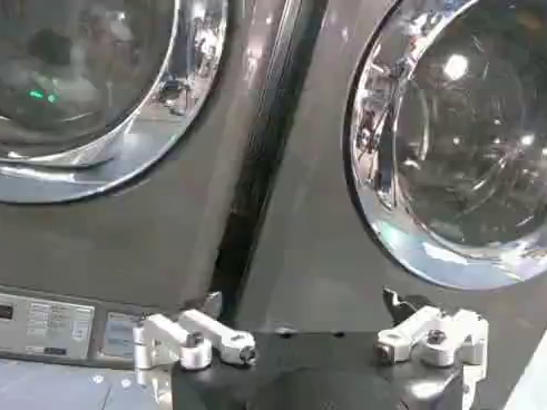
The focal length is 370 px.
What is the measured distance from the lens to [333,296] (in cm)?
61.4

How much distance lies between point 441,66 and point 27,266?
711mm

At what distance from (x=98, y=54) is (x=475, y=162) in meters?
0.59

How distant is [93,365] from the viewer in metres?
0.65

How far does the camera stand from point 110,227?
0.58 meters

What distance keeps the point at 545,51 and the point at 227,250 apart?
23.23 inches

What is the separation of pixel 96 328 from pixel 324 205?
43.5 cm

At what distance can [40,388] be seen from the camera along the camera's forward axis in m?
0.59

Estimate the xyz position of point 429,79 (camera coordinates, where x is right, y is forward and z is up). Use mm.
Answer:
(234, 544, 187)

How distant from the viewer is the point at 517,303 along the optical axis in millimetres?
640

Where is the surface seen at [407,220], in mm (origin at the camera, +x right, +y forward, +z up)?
(214, 580, -24)

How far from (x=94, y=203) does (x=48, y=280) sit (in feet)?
0.51

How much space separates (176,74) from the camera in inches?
20.47

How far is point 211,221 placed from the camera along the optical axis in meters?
0.60

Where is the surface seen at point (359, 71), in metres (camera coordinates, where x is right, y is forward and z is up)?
(0.125, 0.532, 0.192)

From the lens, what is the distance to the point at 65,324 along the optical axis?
62.2 centimetres

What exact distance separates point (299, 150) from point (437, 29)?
0.857ft

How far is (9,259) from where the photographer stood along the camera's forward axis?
0.59m
